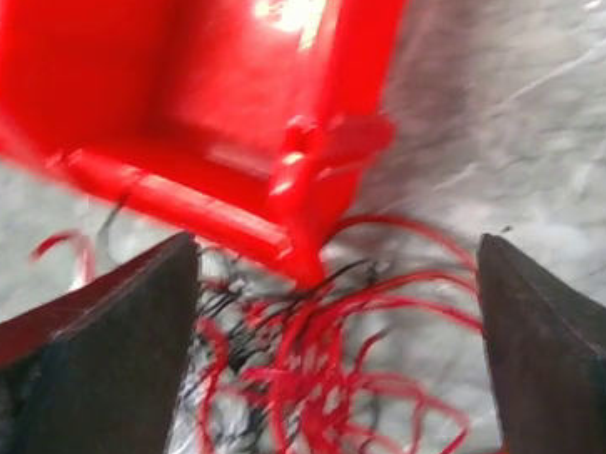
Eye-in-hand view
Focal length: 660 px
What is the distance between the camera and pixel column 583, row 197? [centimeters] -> approx. 21.3 centimetres
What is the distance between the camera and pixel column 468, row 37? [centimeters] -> approx. 22.1 centimetres
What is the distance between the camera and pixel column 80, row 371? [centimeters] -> approx. 9.1 centimetres
